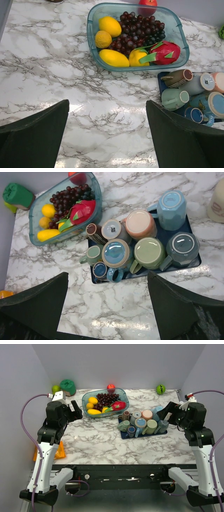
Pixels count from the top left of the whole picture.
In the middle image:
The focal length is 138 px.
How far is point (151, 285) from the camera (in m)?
0.133
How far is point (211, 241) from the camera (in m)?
0.389
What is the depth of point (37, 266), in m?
0.669
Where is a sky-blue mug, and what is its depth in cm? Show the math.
Position in the image: (171, 207)
Edge pixels: (159, 222), (185, 198)
Apparent size = √((185 - 159)² + (222 - 198)²) = 35 px
True size ≈ 9.4 cm
Depth = focal length · true size / apparent size = 138 · 9.4 / 35 = 37.1 cm
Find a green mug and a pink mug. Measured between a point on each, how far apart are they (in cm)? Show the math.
Green mug: at (149, 252), depth ≈ 36.8 cm
Pink mug: at (140, 224), depth ≈ 39.3 cm
Gap across the image ≈ 8.5 cm
Depth gap = 39.3 - 36.8 = 2.5 cm
Total distance = √(gap across the image² + depth gap²) = √(8.5² + 2.5²) = 8.9 cm
